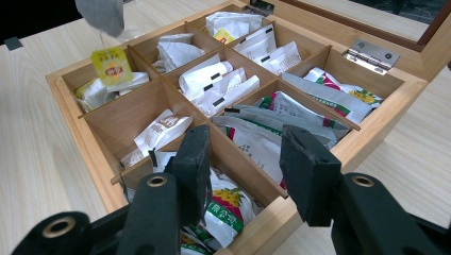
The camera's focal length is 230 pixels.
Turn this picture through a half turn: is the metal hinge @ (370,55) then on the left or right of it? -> left
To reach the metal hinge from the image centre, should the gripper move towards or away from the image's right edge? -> towards
